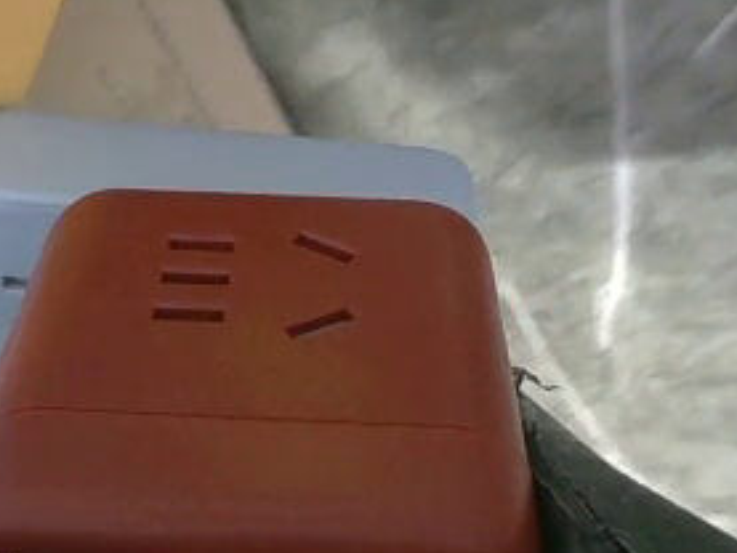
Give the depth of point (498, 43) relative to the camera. About 178mm.
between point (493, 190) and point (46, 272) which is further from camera Point (493, 190).
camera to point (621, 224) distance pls About 192mm.
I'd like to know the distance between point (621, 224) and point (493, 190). About 26mm.
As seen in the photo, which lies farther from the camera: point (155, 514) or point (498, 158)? Point (498, 158).
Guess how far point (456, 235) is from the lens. About 124mm.
